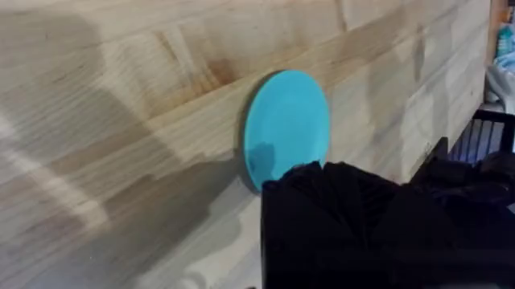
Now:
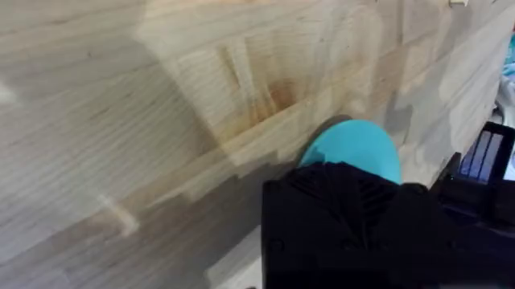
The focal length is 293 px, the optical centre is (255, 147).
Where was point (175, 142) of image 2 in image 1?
[125, 106]
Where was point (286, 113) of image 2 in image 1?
[229, 87]
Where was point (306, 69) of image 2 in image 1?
[244, 51]
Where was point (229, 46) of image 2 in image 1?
[165, 31]
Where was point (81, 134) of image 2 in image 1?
[45, 94]
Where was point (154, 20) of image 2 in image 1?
[97, 11]
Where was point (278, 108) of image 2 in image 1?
[220, 83]
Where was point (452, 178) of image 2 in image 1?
[439, 160]
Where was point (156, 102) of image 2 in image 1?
[105, 73]
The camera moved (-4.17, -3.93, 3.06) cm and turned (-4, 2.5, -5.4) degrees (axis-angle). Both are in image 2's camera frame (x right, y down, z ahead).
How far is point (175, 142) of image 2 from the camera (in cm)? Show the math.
In image 1: (125, 106)
Lens distortion: small
Corrected for the turn = (125, 106) rotated by (4, -2.5, 5.4) degrees = (113, 71)
Shift in y = 71 - 142 = -71 px
Pixels from centre = 71 - 147 = -76 px
Depth = (focal length · move down - pixels from centre · move ahead) / shift = (293 · (-3.93) - (-76) · 3.06) / (-71) = (-1151.49 - (-232.56)) / (-71) = -918.93 / (-71) = 12.9 cm
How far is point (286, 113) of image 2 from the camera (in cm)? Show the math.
In image 1: (229, 87)
Lens distortion: small
Corrected for the turn = (229, 87) rotated by (4, -2.5, 5.4) degrees = (222, 62)
Shift in x = 222 - 286 = -64 px
Pixels from centre = 222 - 255 = -33 px
Depth = (focal length · move right - pixels from centre · move ahead) / shift = (293 · (-4.17) - (-33) · 3.06) / (-64) = (-1221.81 - (-100.98)) / (-64) = -1120.83 / (-64) = 17.5 cm
